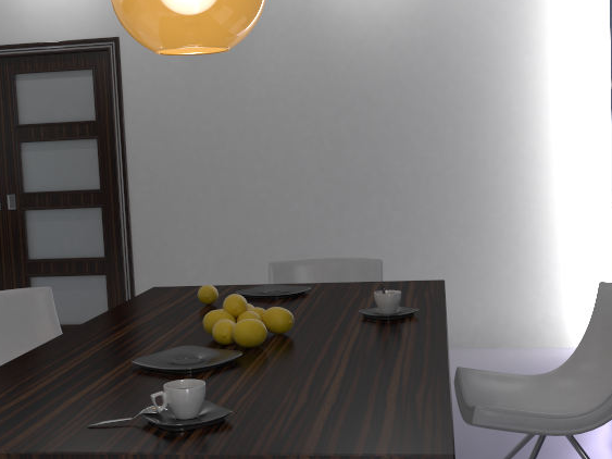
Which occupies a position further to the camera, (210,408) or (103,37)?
(103,37)

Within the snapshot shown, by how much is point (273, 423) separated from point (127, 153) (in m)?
4.64

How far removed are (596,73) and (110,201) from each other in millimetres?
3134

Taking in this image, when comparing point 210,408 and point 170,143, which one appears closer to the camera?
point 210,408

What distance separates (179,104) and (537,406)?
3727 mm

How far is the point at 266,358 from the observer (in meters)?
2.38

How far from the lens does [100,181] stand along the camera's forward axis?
6.28 meters

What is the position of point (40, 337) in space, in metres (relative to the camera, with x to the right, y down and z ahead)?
(-1.03, 0.42, 3.70)

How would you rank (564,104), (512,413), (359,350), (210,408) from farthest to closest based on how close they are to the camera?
(564,104), (512,413), (359,350), (210,408)

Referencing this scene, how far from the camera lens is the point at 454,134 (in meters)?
5.94

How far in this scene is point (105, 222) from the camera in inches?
248

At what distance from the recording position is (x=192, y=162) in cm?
618

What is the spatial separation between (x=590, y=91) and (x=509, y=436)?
2.48 m

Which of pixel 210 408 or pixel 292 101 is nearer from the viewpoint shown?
pixel 210 408

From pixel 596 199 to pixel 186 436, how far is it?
4.60 m

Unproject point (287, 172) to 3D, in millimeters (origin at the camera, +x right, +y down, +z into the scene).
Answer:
(-118, -360, 6101)

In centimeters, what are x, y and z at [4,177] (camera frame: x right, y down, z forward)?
(-201, -34, 638)

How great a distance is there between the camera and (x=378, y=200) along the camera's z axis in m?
6.04

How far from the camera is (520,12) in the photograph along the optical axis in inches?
229

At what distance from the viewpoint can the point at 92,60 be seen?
622 cm

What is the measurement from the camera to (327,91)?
237 inches

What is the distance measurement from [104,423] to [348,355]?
0.72m

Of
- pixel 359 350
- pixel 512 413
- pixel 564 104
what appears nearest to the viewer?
pixel 359 350
